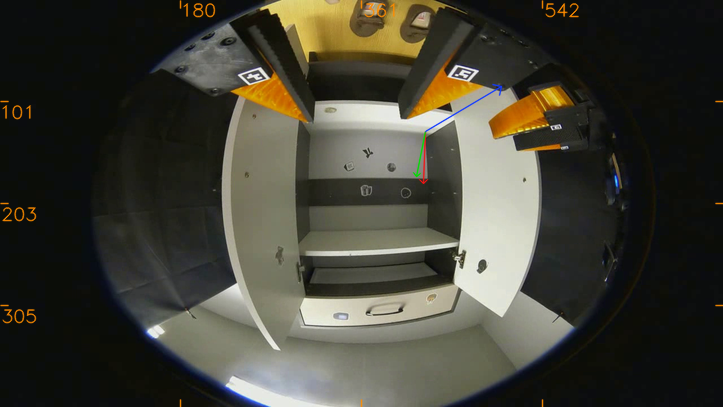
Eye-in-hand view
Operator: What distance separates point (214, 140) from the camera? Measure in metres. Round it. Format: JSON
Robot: {"result_m": 0.73}
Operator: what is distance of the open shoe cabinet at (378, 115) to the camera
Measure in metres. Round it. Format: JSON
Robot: {"result_m": 0.51}
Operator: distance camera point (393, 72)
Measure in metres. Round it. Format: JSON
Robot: {"result_m": 0.47}
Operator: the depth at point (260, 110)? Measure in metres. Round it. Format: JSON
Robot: {"result_m": 0.21}
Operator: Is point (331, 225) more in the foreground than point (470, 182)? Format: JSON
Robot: {"result": false}
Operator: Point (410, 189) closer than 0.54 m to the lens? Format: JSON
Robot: {"result": false}
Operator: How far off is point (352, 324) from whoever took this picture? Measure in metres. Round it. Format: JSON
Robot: {"result_m": 0.46}
